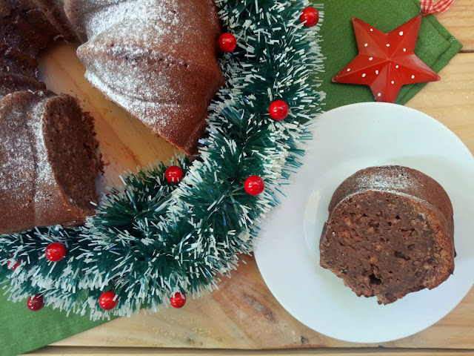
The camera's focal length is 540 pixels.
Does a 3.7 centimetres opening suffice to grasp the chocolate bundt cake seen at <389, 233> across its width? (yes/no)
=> No
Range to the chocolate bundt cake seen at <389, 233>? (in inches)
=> 13.8 inches
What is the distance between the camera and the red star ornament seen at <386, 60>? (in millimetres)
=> 371 millimetres
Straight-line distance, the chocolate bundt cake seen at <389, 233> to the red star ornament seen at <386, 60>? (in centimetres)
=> 11.7 centimetres
